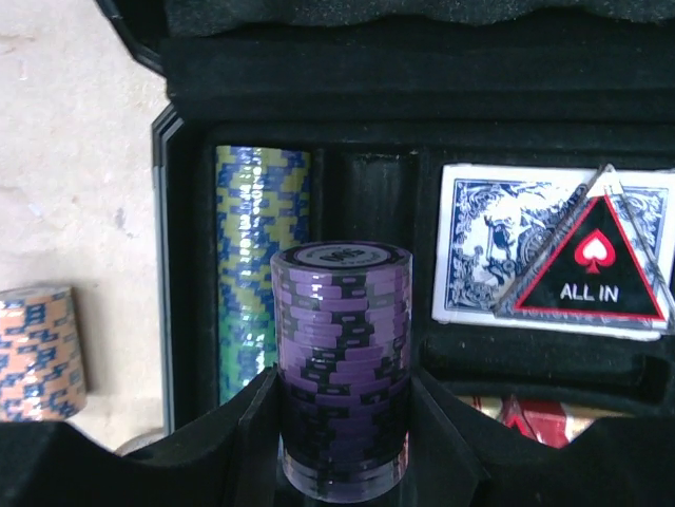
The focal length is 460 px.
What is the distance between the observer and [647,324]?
17.1 centimetres

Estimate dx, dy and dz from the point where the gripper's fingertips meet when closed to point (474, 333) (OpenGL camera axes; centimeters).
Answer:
(5.6, 0.3, -5.0)

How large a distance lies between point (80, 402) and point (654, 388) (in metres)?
0.283

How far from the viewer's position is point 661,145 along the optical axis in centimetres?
15.4

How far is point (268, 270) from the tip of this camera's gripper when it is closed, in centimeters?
6.0

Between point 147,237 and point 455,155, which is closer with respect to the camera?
point 455,155

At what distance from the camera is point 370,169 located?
0.203 m

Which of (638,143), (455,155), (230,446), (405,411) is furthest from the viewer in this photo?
(455,155)

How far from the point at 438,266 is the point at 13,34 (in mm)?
251

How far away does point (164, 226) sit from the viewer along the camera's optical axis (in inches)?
7.39

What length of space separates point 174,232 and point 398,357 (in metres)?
0.112

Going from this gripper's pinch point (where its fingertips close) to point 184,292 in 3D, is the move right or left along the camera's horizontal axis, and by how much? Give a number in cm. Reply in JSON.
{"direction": "left", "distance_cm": 6.8}

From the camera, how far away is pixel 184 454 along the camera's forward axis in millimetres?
71

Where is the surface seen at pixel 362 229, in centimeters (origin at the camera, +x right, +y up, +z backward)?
(1.1, 1.1, -20.5)

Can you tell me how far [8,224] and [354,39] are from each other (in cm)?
22.8

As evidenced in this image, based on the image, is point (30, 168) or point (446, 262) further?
point (30, 168)

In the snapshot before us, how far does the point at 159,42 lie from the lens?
0.165m

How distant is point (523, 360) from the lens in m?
0.205

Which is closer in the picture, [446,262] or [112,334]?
[446,262]

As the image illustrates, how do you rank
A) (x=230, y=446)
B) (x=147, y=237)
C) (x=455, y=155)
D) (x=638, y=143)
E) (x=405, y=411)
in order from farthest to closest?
1. (x=147, y=237)
2. (x=455, y=155)
3. (x=638, y=143)
4. (x=405, y=411)
5. (x=230, y=446)

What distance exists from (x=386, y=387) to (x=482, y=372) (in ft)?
0.330

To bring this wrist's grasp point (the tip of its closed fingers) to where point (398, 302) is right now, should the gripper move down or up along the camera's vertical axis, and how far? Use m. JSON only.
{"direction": "up", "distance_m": 0.025}

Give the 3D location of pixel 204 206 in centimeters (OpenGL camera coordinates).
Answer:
(-5.7, 2.0, -19.8)

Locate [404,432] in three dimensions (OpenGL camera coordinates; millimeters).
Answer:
(19, -52, -131)

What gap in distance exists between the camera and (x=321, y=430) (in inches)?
4.81

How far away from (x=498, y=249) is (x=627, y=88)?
7.3 cm

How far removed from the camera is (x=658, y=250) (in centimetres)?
17.0
